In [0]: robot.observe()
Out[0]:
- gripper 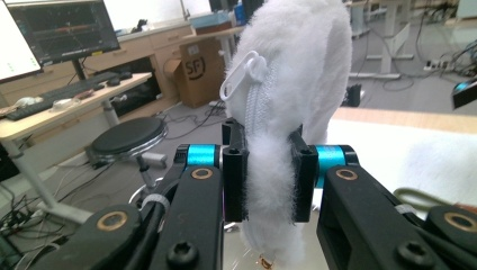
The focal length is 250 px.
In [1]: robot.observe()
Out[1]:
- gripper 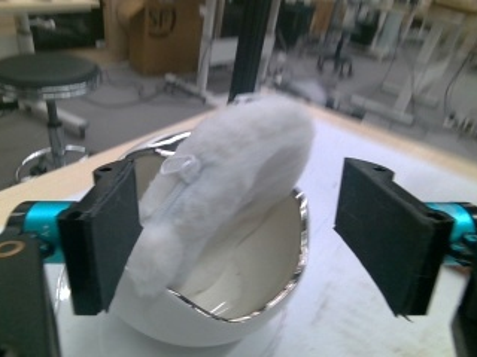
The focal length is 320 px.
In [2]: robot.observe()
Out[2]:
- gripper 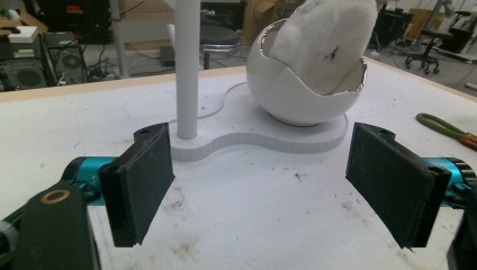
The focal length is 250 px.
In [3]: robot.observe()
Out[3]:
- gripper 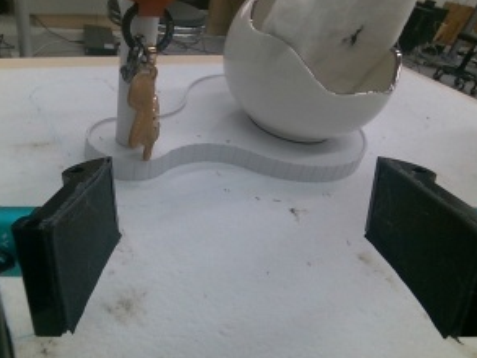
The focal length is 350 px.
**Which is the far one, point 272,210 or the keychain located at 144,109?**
Point 272,210.

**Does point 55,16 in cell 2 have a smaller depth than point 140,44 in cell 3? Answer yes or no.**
No.

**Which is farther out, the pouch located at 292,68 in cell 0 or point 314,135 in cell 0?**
Point 314,135 in cell 0.

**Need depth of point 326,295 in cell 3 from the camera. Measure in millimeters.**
190 millimeters.

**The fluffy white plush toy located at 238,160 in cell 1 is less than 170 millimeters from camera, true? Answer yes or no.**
Yes.

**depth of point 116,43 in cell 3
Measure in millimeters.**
2045 millimeters.

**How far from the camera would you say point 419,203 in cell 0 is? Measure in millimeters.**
323 millimeters.

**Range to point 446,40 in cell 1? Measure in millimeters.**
2469 millimeters.

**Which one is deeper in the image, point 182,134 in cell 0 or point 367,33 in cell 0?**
Point 367,33 in cell 0.

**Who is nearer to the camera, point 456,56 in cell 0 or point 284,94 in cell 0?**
Point 284,94 in cell 0.

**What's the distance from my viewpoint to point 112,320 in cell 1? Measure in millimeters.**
201 millimeters.

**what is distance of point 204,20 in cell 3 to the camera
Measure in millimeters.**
1112 millimeters.

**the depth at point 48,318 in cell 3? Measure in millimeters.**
69 millimeters.

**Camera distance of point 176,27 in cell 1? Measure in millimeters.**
2346 millimeters.

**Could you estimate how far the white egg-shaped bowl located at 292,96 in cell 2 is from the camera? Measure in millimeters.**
244 millimeters.

